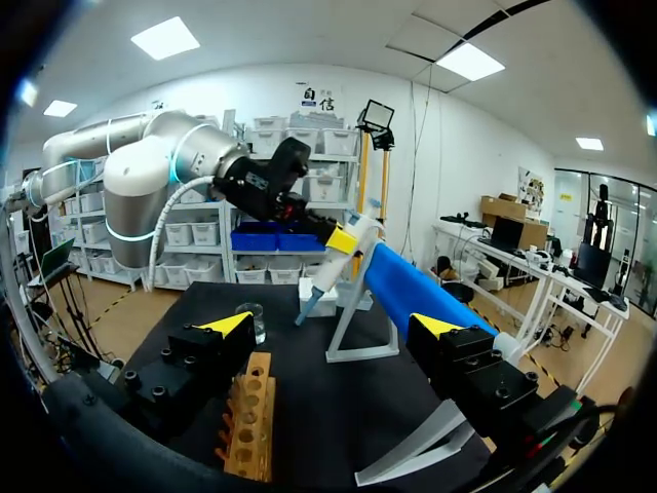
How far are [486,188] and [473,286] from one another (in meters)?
1.644

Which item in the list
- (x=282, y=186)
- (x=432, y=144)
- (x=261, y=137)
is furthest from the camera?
(x=432, y=144)

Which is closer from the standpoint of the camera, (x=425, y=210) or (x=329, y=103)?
(x=329, y=103)

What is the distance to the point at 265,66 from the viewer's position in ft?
6.028

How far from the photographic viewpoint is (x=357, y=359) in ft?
1.383

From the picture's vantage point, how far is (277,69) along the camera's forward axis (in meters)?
1.876

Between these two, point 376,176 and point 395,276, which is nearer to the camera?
point 395,276

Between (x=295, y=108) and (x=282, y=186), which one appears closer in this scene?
(x=282, y=186)

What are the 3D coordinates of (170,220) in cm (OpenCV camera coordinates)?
(-194.0, -24.6, 206.0)

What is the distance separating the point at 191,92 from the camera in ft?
5.740

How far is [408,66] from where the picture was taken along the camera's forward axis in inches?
70.00

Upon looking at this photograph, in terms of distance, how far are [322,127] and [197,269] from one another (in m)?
1.955

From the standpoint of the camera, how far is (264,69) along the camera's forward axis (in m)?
1.848

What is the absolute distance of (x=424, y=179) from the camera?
8.178 ft

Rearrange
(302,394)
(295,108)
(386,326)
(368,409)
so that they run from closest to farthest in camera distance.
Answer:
(368,409) < (302,394) < (386,326) < (295,108)

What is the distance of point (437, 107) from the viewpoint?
7.448 ft

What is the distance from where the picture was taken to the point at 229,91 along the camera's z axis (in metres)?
1.857

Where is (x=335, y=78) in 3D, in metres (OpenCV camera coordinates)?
(0.026, -1.891, 2.013)

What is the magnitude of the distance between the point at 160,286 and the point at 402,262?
250.2 cm

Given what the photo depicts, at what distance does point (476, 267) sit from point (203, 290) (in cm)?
286.5

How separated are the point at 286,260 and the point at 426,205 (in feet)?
6.042

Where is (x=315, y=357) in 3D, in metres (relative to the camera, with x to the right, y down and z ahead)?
(-0.038, 0.257, 0.426)

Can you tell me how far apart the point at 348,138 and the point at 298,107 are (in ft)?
2.772
